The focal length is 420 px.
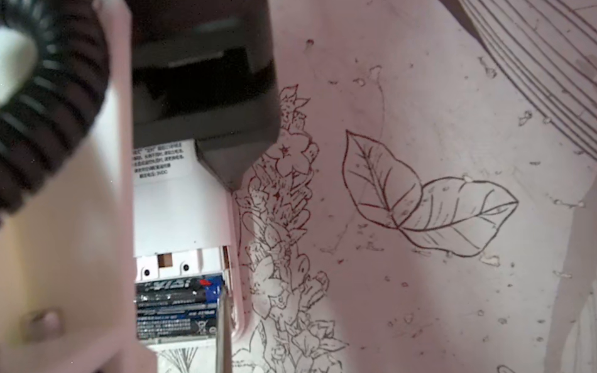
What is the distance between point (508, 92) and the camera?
0.183m

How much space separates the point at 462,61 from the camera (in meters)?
0.186

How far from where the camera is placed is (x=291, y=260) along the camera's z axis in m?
0.170

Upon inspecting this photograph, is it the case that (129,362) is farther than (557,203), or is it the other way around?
(557,203)

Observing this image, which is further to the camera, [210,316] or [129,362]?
[210,316]

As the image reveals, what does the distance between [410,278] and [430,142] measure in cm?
5.0

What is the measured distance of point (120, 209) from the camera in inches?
2.56

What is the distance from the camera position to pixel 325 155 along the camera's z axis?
178 millimetres

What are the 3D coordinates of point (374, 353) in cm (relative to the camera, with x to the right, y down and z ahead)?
(2.7, 5.9, 16.4)

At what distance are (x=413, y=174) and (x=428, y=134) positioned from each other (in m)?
0.016

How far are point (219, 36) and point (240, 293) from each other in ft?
0.366

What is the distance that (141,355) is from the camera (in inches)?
2.81

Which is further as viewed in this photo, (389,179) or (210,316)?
(389,179)

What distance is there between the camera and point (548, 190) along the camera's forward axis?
6.92 inches

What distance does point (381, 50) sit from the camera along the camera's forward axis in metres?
0.187

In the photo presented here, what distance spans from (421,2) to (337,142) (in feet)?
0.214

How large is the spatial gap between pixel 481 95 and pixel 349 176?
2.30 inches

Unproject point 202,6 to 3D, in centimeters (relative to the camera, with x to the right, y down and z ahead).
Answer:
(-1.8, -3.1, 7.8)

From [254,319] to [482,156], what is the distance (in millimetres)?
105

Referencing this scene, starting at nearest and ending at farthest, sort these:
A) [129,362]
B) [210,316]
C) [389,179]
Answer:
[129,362], [210,316], [389,179]

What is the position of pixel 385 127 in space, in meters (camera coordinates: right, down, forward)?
(0.033, -0.022, 0.181)

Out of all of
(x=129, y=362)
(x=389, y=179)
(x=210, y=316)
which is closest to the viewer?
(x=129, y=362)

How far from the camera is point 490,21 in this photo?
0.620 ft
